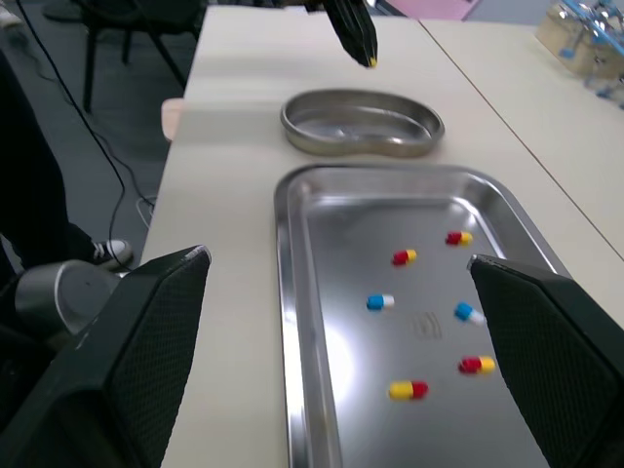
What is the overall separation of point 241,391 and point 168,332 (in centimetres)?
16.1

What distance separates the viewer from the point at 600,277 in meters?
0.299

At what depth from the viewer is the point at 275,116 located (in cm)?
42.6

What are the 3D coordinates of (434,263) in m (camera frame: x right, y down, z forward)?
(0.097, 0.020, 0.295)

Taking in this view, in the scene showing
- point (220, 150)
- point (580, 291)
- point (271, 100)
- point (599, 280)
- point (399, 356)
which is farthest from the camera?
point (271, 100)

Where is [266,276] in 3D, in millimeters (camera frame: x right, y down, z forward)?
(-32, 27, 274)

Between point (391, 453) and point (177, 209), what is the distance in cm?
23.8

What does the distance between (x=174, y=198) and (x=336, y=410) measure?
21.8 centimetres

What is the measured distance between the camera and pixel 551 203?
357 millimetres

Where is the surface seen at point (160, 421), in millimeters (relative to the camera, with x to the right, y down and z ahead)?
(-27, 34, 69)

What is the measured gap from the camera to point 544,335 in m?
0.070

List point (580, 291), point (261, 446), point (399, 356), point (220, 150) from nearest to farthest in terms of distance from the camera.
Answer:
point (580, 291)
point (261, 446)
point (399, 356)
point (220, 150)

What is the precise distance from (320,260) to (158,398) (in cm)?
22.2

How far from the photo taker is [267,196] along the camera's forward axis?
333 mm

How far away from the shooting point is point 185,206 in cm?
31.8

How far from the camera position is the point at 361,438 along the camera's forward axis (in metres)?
0.203

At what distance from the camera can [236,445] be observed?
19.7cm

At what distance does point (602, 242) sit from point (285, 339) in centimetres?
30.0

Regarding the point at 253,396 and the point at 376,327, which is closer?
the point at 253,396

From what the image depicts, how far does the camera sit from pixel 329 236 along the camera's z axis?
0.999 ft

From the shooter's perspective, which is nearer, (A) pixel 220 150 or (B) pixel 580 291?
(B) pixel 580 291

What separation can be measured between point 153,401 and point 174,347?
0.012 meters

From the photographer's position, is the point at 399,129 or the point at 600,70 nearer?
the point at 399,129
